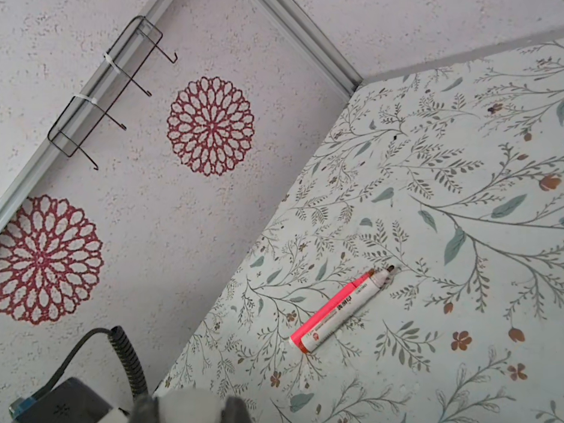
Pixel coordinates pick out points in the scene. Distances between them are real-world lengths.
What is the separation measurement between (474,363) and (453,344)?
0.073 ft

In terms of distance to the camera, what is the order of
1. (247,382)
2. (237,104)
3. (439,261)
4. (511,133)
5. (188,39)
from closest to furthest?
(439,261) → (511,133) → (247,382) → (188,39) → (237,104)

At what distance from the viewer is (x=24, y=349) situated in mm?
621

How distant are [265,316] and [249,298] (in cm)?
5.9

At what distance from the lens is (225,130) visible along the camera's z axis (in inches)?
29.30

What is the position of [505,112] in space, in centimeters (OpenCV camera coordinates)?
(22.8, -10.1, 48.8)

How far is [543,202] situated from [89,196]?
596 millimetres

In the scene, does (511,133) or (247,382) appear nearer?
(511,133)

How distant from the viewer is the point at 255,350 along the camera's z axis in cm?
54.4

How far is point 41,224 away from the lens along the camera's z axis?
1.996 feet

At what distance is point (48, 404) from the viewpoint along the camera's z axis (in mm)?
140

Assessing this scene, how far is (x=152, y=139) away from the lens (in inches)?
26.80

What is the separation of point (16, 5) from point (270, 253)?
21.64 inches

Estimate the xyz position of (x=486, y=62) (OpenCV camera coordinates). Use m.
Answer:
(0.242, -0.174, 0.557)

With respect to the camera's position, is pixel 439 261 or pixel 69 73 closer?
pixel 439 261

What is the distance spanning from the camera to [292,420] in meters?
0.438

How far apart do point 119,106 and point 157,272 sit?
28.8cm

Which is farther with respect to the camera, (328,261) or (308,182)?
(308,182)

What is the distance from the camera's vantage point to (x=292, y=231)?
650mm

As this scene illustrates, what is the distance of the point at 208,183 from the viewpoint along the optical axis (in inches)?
29.18

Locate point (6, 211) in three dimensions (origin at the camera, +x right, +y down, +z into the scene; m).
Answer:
(-0.434, 0.001, 0.558)

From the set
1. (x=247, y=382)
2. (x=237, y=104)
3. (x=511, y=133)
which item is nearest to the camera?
(x=511, y=133)

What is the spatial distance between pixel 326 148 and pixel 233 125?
0.174m
